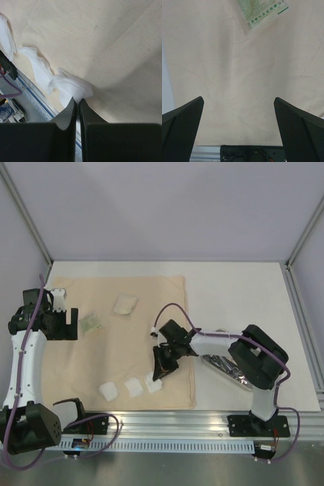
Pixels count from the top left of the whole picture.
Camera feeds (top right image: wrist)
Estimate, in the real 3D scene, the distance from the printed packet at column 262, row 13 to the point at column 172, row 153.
9 in
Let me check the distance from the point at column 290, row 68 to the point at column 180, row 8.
10 in
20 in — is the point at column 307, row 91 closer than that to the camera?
yes
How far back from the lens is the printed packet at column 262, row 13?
9 in
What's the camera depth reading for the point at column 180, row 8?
10 in
